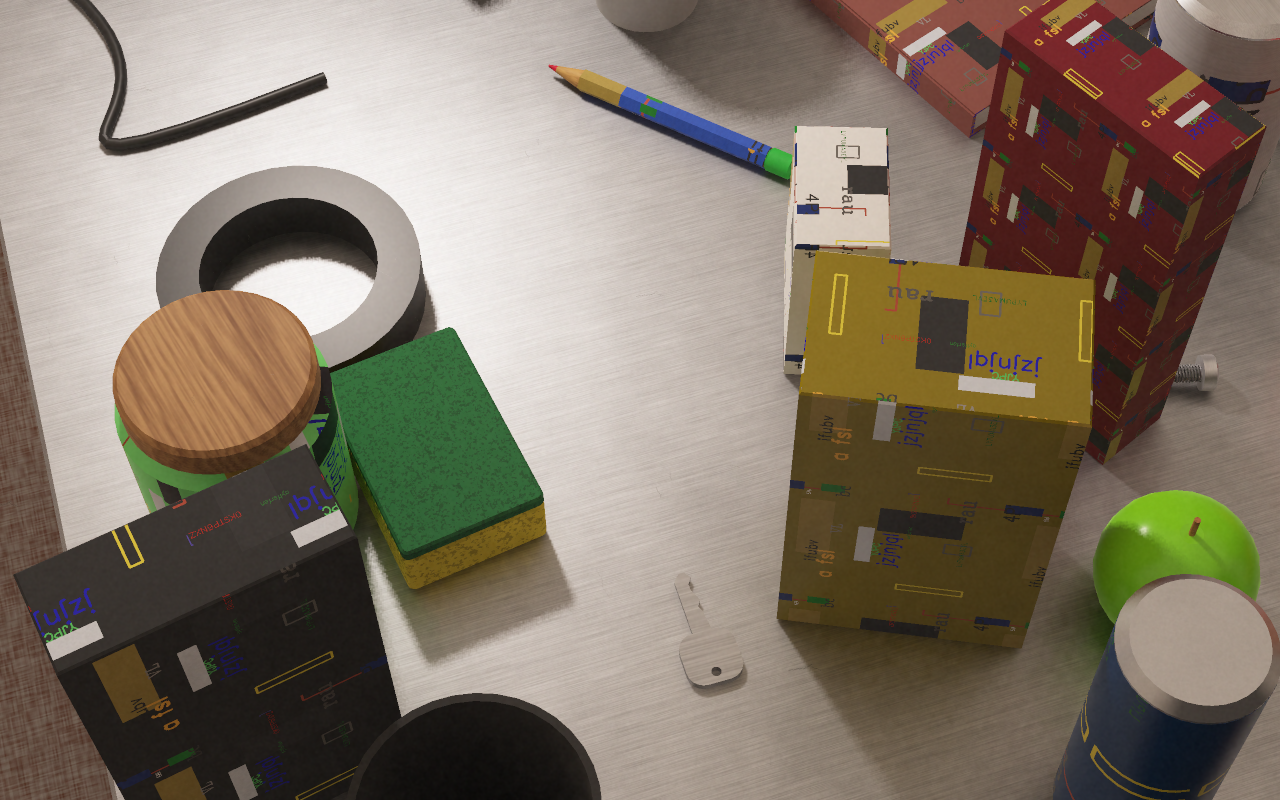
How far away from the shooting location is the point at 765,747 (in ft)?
2.579

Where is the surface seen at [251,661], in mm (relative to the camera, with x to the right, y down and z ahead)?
(-125, 84, 669)

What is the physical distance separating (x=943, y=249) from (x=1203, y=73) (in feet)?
0.445

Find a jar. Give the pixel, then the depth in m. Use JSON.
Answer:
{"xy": [225, 397], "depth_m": 0.748}

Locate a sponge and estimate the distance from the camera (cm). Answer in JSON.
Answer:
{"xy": [436, 458], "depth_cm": 82.2}

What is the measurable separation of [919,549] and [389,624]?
0.695 ft

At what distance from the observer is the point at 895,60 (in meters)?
0.967

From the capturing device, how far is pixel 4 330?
74.64 inches

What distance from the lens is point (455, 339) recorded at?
33.63 inches

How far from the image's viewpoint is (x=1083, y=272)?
0.785 m

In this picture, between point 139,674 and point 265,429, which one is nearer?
point 139,674

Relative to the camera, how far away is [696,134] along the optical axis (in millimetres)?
945

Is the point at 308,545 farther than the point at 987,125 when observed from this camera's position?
No

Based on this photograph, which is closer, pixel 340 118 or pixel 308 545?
pixel 308 545

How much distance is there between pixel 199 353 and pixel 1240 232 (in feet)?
1.508

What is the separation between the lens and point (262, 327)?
0.765m

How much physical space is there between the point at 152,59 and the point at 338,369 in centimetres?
22.0

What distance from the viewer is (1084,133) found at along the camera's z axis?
2.413 ft

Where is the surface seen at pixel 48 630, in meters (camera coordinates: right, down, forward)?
(-0.178, 0.069, 0.626)
